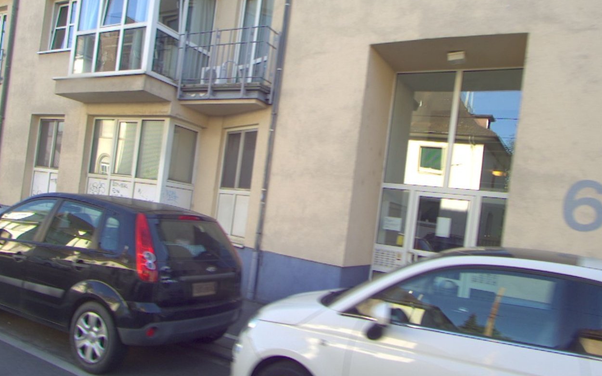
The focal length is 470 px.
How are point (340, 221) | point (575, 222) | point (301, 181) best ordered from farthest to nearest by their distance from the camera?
point (301, 181)
point (340, 221)
point (575, 222)

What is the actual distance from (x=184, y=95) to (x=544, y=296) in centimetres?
760

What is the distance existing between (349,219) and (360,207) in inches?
15.9

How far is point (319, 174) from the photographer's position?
24.7 ft

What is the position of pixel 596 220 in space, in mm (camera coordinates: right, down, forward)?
(3495, 379, 5750)

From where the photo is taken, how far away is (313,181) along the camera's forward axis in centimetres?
758

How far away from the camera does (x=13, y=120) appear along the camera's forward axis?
11527 mm

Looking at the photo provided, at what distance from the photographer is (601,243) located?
5.73 meters

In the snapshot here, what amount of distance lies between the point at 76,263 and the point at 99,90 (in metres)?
5.59

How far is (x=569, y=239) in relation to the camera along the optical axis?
5.84m

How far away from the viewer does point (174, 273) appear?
4021mm

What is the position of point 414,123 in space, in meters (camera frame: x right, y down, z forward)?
(2.28, -1.23, 9.75)

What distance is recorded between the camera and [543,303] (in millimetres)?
2584

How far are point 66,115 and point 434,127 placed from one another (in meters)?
8.77

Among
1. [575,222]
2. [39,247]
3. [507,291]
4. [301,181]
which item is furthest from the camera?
[301,181]

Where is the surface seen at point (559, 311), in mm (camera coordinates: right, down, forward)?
(1362, 631, 2526)

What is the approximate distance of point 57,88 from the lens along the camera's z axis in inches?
375

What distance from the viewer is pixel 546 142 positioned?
6.03 m

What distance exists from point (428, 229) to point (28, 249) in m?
11.4

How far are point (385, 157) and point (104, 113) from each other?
585 cm

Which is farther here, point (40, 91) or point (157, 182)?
point (40, 91)

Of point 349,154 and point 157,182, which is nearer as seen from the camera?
point 349,154

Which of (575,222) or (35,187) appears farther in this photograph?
(35,187)
